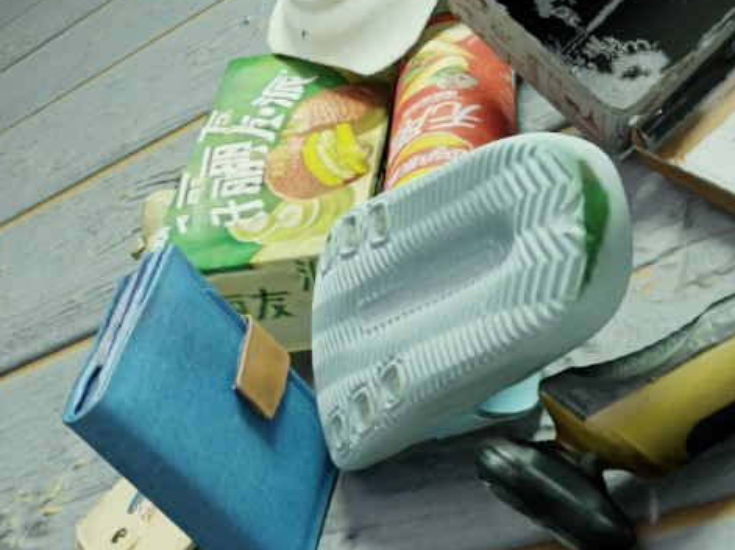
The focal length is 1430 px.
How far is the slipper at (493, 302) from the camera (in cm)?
57.6
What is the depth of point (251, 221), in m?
0.781
